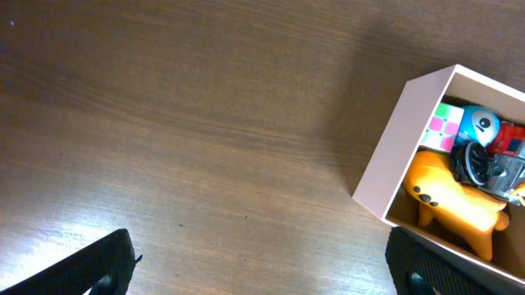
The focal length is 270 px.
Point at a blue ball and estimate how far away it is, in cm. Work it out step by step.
Position in the image: (478, 130)
Edge pixels: (460, 124), (497, 133)
Size in the image = √((497 - 460)² + (133 - 124)²) = 38 px
True size ≈ 4.5 cm
Depth = focal length · true size / size in the image = 270 · 4.5 / 38 = 32.0 cm
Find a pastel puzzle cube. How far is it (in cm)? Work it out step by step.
Position in the image: (444, 126)
Edge pixels: (435, 149), (450, 105)
Size in the image = √((450 - 435)² + (149 - 105)²) = 46 px
True size ≈ 5.8 cm
Depth = focal length · true size / size in the image = 270 · 5.8 / 46 = 34.0 cm
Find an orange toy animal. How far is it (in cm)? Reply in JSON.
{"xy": [454, 203], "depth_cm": 32.4}
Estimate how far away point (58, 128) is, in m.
0.398
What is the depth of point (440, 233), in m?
0.375
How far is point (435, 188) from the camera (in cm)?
32.7
